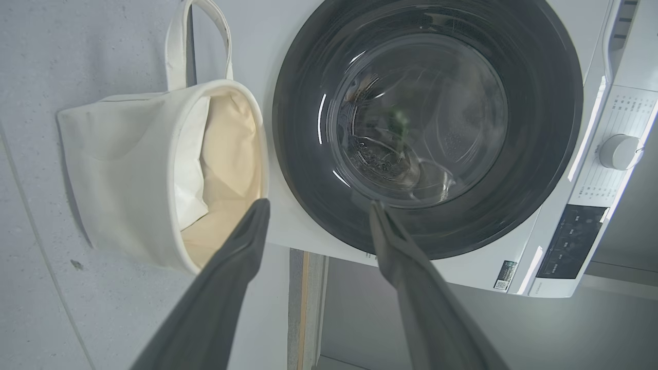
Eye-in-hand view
I want to know how far the door located at 540,129 is from the surface at 313,29. Reply in plain English.
It comes to 38 cm.

I want to know how far the surface at 134,132 is from the surface at 524,114. Reply in plain English.
It comes to 53 cm.

I want to know how far the surface at 535,59 is from the surface at 481,87. Reply in plain English.
It comes to 8 cm.

